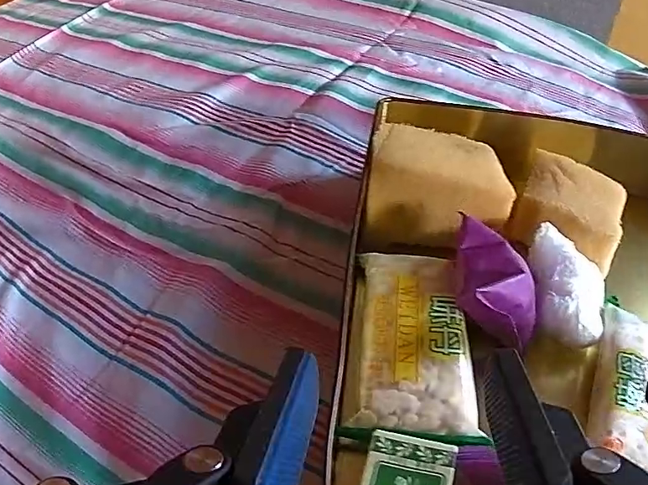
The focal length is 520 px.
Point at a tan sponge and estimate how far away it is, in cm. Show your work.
Pixel: (427, 178)
Edge pixels: (368, 185), (510, 185)
Apparent span = 510 - 368 = 142 px
Physical span ≈ 7.6 cm
Distance = focal length × physical span / apparent span = 520 × 7.6 / 142 = 27.8 cm
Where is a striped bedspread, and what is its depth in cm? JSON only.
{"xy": [101, 189], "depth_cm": 28.7}
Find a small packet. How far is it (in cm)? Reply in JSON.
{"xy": [413, 359], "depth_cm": 20.9}
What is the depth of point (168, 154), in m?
0.318
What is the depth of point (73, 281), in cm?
23.4
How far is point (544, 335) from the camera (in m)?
0.240
